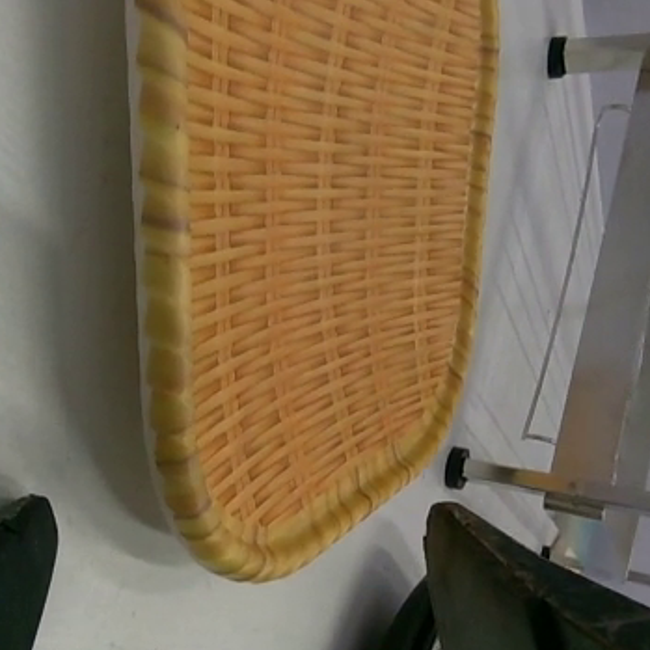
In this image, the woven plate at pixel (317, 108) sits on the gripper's right.
